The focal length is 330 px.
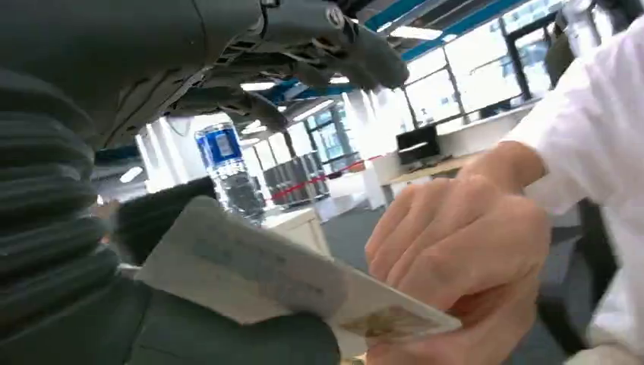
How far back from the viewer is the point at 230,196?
0.511m

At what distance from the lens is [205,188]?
1.915ft

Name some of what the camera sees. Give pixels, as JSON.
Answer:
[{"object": "pale printed card", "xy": [250, 277]}]

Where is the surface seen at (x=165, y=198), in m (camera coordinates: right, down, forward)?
(-0.261, 0.023, 0.554)

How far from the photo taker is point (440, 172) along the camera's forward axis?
9.018 feet

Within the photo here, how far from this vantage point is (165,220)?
21.57 inches

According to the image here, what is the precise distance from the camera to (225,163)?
0.514 m

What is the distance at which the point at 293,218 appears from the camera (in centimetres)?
53.9

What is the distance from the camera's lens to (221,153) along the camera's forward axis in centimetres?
51.3

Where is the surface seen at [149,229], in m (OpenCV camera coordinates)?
(-0.284, 0.074, 0.541)

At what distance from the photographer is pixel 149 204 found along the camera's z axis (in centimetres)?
54.4
